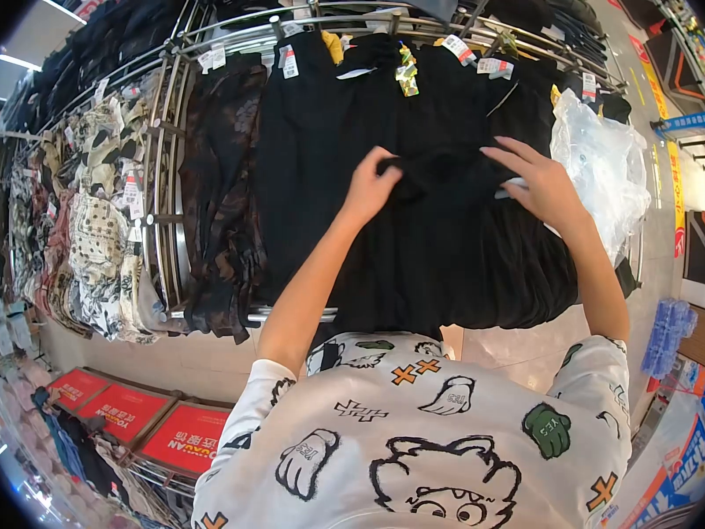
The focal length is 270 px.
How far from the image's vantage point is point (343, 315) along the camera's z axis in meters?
0.592

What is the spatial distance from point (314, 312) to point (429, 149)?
0.432m

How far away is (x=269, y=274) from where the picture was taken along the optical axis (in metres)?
0.606

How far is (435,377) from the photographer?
1.113ft

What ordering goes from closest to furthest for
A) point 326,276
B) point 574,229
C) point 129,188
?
point 574,229 < point 326,276 < point 129,188

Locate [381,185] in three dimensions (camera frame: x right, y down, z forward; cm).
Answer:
(4.4, -12.0, 39.6)

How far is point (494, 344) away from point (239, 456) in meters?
1.665

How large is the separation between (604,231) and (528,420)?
0.663 m

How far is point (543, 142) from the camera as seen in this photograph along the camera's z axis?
0.499 meters

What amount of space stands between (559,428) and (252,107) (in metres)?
0.823

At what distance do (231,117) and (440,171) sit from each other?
53.0cm

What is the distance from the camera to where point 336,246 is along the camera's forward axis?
39.0cm

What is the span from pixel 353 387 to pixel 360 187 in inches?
11.41

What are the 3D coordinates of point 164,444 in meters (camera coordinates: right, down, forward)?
(-1.006, 0.961, 0.932)

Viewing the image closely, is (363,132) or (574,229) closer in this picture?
(574,229)

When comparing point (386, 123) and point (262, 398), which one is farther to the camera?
point (386, 123)

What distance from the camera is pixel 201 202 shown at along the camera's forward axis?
1.953 ft

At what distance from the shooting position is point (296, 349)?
0.350 m

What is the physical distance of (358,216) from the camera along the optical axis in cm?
40.1

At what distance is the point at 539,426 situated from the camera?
0.192 metres

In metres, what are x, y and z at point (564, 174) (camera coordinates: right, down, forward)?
(0.270, -0.114, 0.252)

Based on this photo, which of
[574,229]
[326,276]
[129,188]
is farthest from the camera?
[129,188]

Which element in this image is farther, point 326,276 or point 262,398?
point 326,276
